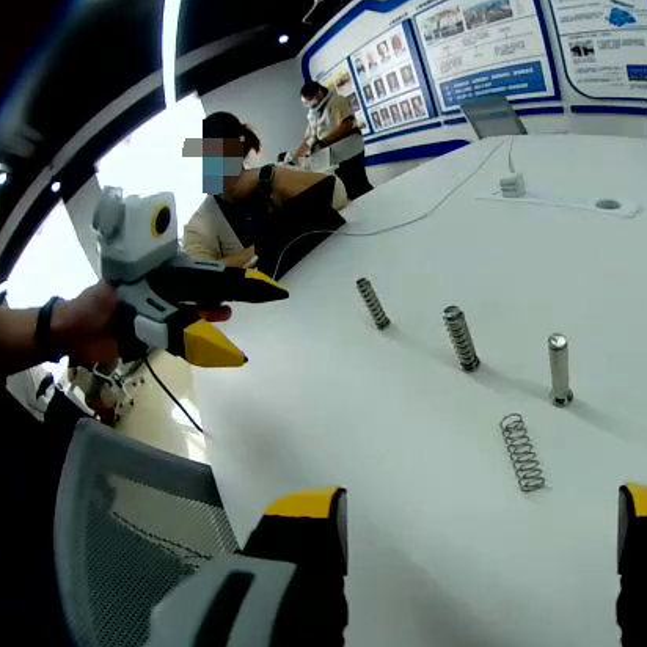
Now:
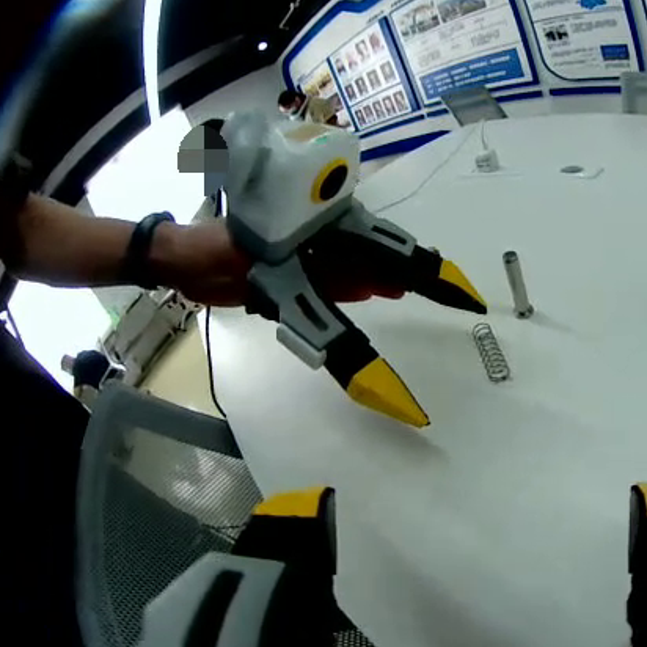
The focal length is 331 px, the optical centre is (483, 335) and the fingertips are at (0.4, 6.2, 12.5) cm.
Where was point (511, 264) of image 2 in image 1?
[558, 352]
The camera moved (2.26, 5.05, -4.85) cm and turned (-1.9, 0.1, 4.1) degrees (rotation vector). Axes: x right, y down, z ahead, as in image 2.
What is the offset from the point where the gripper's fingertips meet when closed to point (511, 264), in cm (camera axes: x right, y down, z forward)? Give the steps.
Match in image 1: (558, 352)
Lens distortion: small
Corrected for the turn = (558, 352) rotated by (1.9, -0.1, -4.1) degrees = (558, 336)
Parallax in y = 336 − 264 = 72 px
Pixels from centre = 336 − 335 = 1 px
Depth = (focal length × move down − pixels from centre × move ahead) ÷ parallax = (331 × 5.05 − 1 × (-4.85)) ÷ 72 = (1671.55 − (-4.85)) ÷ 72 = 1676.4 ÷ 72 = 23.3 cm
Right of the camera = (x − centre x) × depth ÷ focal length = (511 − 483) × 23.3 ÷ 331 = 2.0 cm
Down from the camera = (y − centre y) × depth ÷ focal length = (264 − 335) × 23.3 ÷ 331 = -5.0 cm
Offset = (right, down, depth) − fingertips = (2.0, -5.0, 23.3) − (0.4, 6.2, 12.5) = (1.6, -11.2, 10.8) cm
Would closing now pinch that exact spot? no
